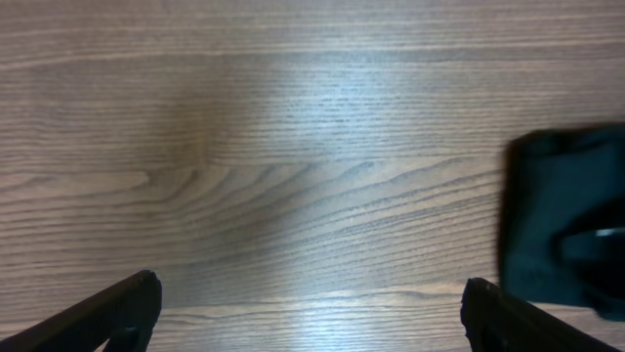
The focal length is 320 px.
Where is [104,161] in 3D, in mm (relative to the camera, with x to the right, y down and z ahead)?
(-167, -12, 251)

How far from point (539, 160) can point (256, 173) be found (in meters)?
0.250

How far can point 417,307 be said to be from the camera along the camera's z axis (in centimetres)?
30.3

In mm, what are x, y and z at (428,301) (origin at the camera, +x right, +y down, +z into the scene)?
(110, 120, 303)

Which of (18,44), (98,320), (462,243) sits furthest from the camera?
(462,243)

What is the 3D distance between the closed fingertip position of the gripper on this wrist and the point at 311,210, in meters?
0.181

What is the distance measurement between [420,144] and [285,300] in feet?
0.605

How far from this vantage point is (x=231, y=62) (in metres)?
0.249

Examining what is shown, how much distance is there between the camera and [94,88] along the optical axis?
0.241 meters

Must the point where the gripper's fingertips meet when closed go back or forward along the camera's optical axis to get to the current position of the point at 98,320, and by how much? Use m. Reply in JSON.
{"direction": "back", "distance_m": 0.027}

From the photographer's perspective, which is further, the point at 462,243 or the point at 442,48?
the point at 462,243

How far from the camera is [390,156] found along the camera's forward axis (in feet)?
0.904

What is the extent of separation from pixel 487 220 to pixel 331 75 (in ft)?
0.645

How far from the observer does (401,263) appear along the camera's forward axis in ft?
0.963

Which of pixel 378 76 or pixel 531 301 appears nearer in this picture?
pixel 378 76

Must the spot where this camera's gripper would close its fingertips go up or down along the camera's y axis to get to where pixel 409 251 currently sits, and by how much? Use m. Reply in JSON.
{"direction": "down", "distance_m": 0.035}

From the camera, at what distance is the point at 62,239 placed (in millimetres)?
257

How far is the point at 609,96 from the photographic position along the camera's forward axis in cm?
28.8

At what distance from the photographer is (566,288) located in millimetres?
304

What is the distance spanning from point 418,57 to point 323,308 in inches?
9.31

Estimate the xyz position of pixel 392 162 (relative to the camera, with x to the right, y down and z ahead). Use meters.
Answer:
(0.068, -0.012, 0.276)

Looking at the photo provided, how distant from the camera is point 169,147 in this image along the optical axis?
0.254 metres

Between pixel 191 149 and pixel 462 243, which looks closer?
pixel 191 149

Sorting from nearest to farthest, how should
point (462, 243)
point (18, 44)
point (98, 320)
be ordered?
point (98, 320) < point (18, 44) < point (462, 243)

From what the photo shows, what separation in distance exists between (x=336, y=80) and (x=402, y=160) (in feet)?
0.293

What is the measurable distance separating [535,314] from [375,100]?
0.219 meters

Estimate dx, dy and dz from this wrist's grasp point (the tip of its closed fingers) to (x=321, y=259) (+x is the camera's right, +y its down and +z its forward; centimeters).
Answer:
(0.8, 4.0, 18.9)
